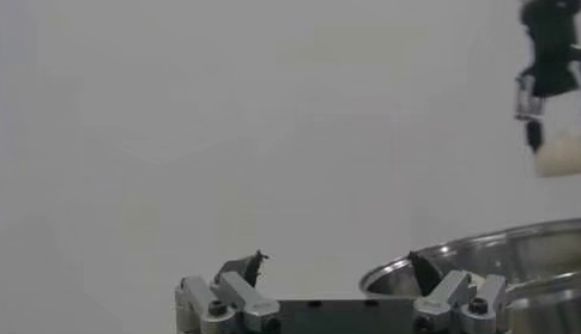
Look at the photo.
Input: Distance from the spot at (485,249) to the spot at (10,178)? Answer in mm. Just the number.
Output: 713
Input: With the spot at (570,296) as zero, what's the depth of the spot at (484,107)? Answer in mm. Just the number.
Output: 478
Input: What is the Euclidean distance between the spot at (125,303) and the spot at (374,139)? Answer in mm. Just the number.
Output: 498
